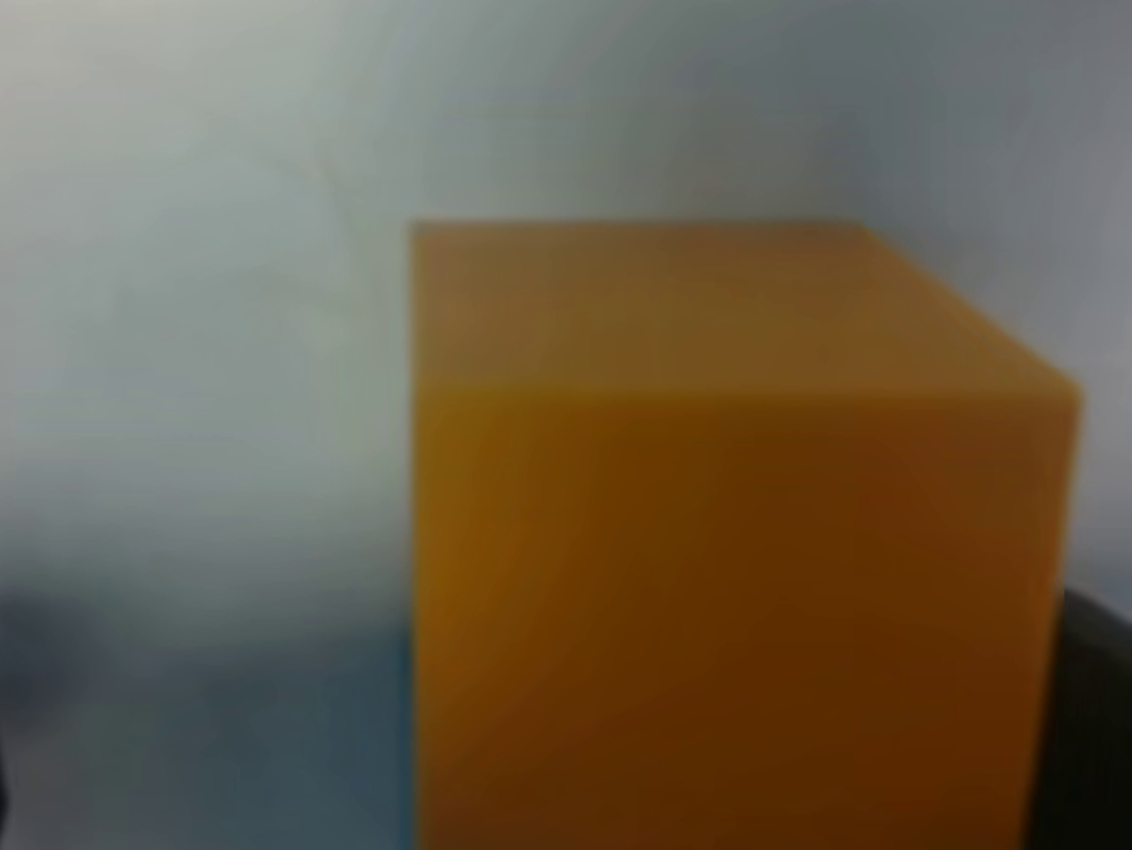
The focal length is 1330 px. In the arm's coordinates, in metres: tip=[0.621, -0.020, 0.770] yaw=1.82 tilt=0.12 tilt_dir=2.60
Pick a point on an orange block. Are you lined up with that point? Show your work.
Orange block: pixel (722, 529)
Where the gripper would land: (467, 665)
Offset right in the image ≈ 0.012 m
Offset up in the image ≈ 0.027 m
Image right, in the arm's axes = (cos(yaw), sin(yaw)) = (cos(1.82), sin(1.82)) = (-0.247, 0.969)
Image up, in the arm's axes = (-sin(yaw), cos(yaw)) = (-0.969, -0.247)
Move = offset right * image right + offset up * image up = 0.012 * (-0.247, 0.969) + 0.027 * (-0.969, -0.247) = (-0.029, 0.005) m
Target = tip + move = (0.621, -0.020) + (-0.029, 0.005) = (0.592, -0.015) m
Distance to move = sqrt((-0.029)^2 + 0.005^2) = 0.029 m
Lined up (within 0.02 m)? 0.029 >= 0.02, so no
